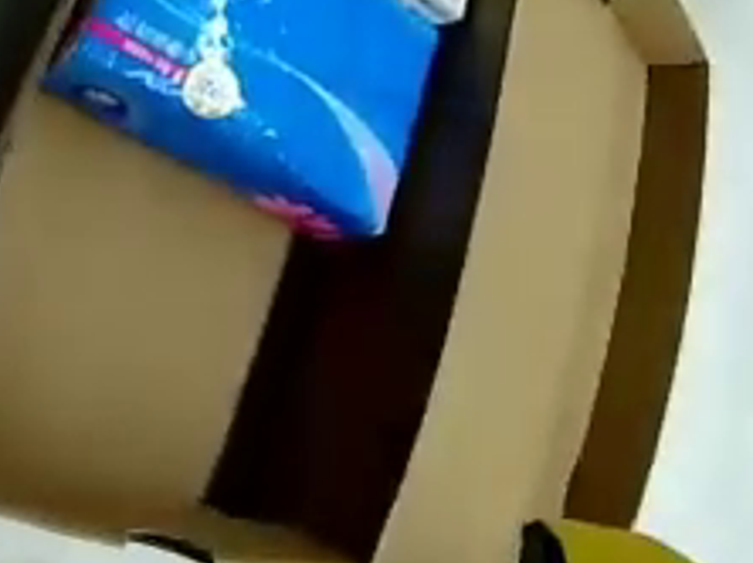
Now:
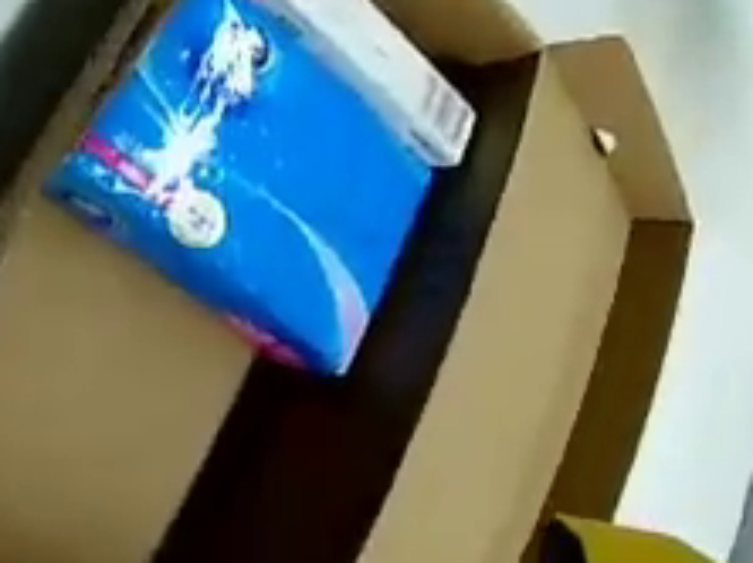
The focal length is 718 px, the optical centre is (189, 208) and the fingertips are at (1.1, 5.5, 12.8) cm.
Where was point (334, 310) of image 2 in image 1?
[361, 171]
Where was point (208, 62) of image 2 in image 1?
out of view
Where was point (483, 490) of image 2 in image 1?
[541, 341]
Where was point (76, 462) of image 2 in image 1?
[125, 361]
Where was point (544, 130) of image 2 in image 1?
out of view
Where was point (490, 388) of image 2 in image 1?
[528, 244]
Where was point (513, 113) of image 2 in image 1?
out of view
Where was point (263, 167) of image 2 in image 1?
[270, 34]
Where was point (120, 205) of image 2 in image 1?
[131, 88]
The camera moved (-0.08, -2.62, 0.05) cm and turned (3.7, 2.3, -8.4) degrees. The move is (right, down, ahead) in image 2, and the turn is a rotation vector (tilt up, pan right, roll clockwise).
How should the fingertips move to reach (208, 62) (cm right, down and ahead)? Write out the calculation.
In image 1: out of view, so can't triangulate
Depth by eye ≈ 24.2 cm
Right of the camera = (x − centre x) × depth ÷ focal length = (208 − 189) × 24.2 ÷ 718 = 0.6 cm
Down from the camera = (y − centre y) × depth ÷ focal length = (62 − 208) × 24.2 ÷ 718 = -4.9 cm
From the fingertips = (right, down, depth) − fingertips = (0.6, -4.9, 24.2) − (1.1, 5.5, 12.8) = (-0.5, -10.4, 11.4) cm
Would the fingertips close on that exact spot? no
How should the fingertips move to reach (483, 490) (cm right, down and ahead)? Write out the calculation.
In image 1: (541, 341)
Lens distortion: too large to triangulate
Depth by eye ≈ 27.4 cm
Right of the camera ≈ 12.6 cm
Down from the camera ≈ 12.1 cm
From the fingertips = (right, down, depth) − fingertips = (12.6, 12.1, 27.4) − (1.1, 5.5, 12.8) = (11.5, 6.6, 14.6) cm
Would the fingertips close on that exact spot? no
